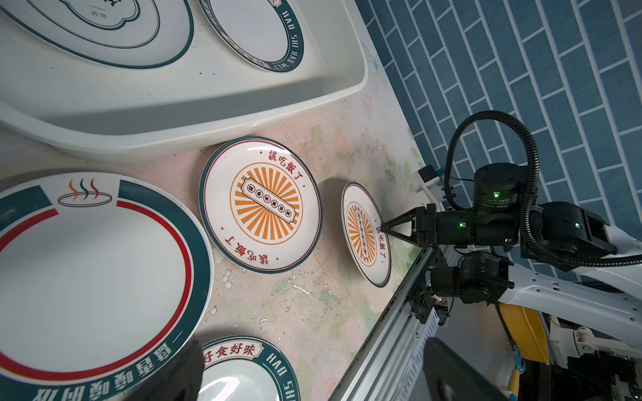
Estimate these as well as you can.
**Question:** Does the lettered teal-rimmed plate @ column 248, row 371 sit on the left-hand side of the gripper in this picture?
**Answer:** yep

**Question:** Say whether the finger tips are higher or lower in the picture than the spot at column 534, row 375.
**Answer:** higher

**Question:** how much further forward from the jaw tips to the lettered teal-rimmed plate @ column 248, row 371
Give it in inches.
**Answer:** around 3.9 in

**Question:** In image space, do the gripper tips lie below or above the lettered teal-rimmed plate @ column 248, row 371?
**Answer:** above

